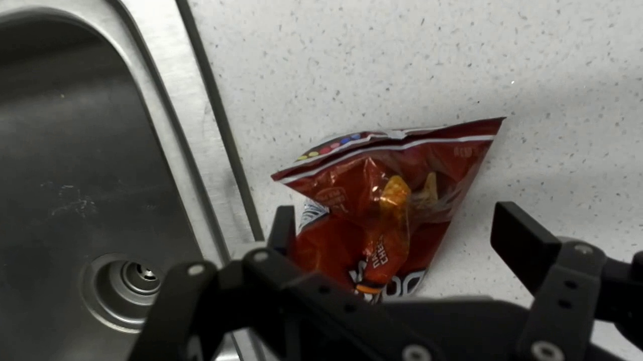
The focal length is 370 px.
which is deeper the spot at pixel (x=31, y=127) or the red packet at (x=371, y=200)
The spot at pixel (x=31, y=127)

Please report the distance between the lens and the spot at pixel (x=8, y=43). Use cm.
25.1 cm

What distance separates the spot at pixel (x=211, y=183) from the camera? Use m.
0.250 m

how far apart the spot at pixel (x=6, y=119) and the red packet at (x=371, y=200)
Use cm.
40.1 cm

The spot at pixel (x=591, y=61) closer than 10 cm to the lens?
No

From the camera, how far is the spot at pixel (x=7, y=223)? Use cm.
41.7 cm

